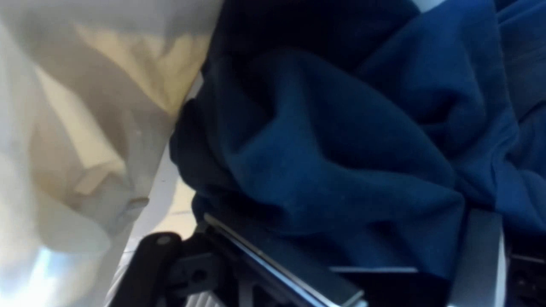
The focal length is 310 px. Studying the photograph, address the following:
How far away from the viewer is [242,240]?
0.324 ft

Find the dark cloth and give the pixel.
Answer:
(320, 157)

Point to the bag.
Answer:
(46, 140)

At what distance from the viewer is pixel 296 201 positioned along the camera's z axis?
105 mm

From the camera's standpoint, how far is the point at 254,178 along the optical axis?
10.8cm
